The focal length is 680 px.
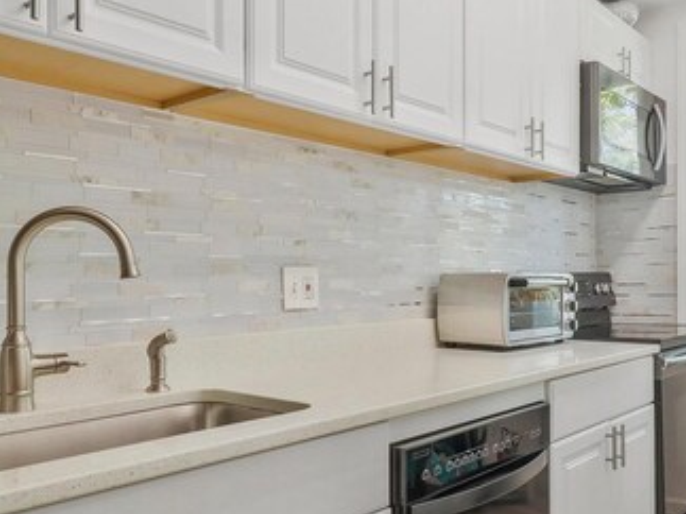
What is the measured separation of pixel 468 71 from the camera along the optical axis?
2.11 m

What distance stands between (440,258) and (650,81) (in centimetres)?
160

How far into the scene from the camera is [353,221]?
2170mm

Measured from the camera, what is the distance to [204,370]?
5.71 feet

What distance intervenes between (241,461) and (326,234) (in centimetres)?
107

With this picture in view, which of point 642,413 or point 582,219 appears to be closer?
point 642,413

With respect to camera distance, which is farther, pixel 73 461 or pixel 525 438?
pixel 525 438

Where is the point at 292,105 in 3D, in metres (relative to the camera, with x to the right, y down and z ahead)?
(-0.11, -0.35, 1.66)

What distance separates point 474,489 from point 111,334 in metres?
0.89

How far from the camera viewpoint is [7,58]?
1.44 metres

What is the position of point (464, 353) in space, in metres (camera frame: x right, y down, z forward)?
(0.40, 0.32, 2.18)

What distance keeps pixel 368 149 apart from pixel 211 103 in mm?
653

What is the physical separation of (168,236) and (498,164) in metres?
1.22

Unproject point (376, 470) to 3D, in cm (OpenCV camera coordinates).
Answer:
(7, 42, 131)

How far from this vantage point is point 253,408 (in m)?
1.55

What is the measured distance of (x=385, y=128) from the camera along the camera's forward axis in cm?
186

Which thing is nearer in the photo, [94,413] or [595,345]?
[94,413]

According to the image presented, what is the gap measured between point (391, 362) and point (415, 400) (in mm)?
670

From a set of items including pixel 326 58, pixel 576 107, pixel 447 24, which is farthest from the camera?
pixel 576 107

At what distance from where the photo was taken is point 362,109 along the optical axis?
5.89 ft

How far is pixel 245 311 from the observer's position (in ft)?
6.14

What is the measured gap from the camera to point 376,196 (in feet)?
7.37

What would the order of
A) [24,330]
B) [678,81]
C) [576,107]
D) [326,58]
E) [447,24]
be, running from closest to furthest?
[24,330] → [326,58] → [447,24] → [576,107] → [678,81]
